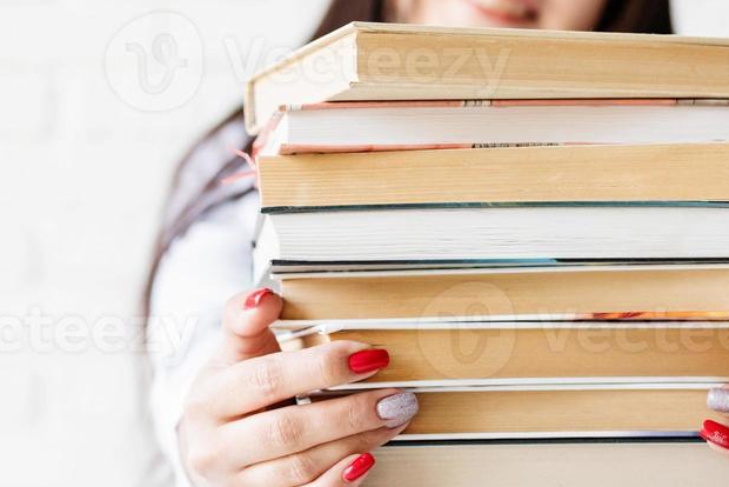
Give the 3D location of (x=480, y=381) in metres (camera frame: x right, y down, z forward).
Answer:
(0.05, 0.06, 0.63)

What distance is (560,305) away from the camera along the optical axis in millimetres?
636

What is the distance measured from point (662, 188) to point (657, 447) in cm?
12

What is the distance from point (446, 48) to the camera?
1.98 ft

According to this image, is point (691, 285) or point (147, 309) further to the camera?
point (147, 309)

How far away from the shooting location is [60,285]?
155cm

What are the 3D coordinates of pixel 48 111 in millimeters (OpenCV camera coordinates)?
(-361, -152, 1560)

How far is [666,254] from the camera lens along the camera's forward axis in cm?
64

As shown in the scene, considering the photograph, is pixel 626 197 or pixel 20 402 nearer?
pixel 626 197

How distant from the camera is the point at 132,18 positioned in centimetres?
157

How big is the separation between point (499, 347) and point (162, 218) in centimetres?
97

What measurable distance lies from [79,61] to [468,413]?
3.43 feet

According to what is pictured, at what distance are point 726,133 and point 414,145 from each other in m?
0.14

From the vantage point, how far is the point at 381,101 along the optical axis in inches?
24.6

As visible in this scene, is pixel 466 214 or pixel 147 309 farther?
pixel 147 309

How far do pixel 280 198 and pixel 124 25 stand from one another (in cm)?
101

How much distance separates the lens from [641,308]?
64 centimetres

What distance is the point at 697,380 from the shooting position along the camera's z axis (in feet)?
2.14

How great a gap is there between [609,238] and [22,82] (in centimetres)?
107

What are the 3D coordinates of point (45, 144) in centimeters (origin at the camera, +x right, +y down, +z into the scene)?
(-36, -11, 156)

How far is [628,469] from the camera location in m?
0.64
